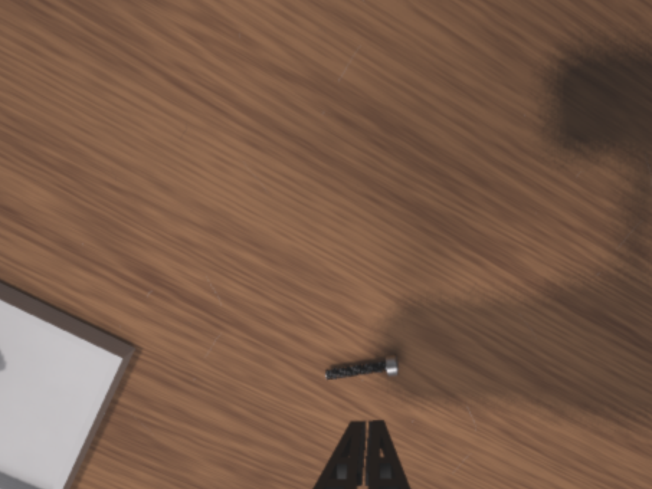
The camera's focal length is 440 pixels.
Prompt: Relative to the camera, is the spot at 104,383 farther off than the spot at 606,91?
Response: yes

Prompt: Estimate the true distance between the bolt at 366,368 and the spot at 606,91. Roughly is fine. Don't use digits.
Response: seventeen centimetres

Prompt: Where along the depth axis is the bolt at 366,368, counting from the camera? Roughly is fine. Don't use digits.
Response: twenty-two centimetres

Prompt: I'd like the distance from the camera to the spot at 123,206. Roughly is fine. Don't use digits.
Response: twenty-three centimetres

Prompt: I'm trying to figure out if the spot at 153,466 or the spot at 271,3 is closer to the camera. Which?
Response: the spot at 271,3

